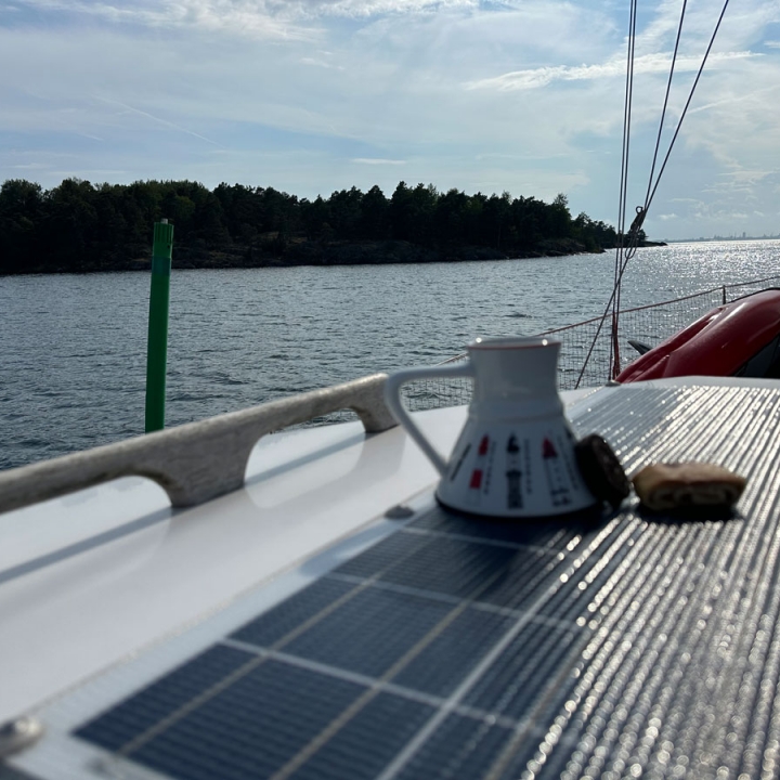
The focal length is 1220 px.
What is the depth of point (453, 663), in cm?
63.4
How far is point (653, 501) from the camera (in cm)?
81.9
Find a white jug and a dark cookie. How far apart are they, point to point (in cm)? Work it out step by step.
White jug: at (505, 434), depth ≈ 80.4 cm
Dark cookie: at (602, 470), depth ≈ 81.6 cm
Gap across the image ≈ 7.1 cm
Depth gap = 81.6 − 80.4 = 1.2 cm
Straight-line distance = √(gap across the image² + depth gap²) = √(7.1² + 1.2²) = 7.2 cm
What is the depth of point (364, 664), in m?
0.638
